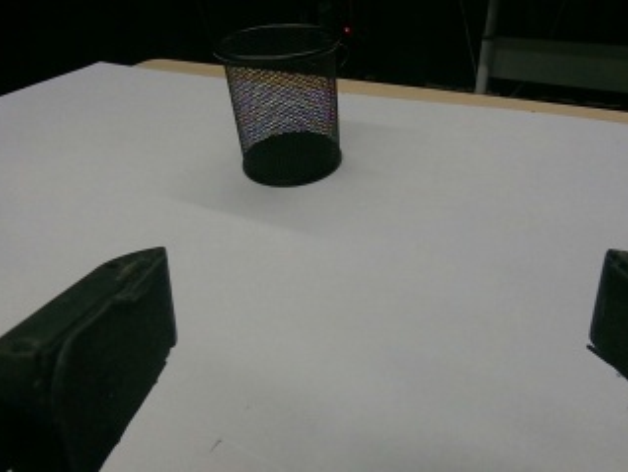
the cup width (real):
74 mm
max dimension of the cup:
125 mm
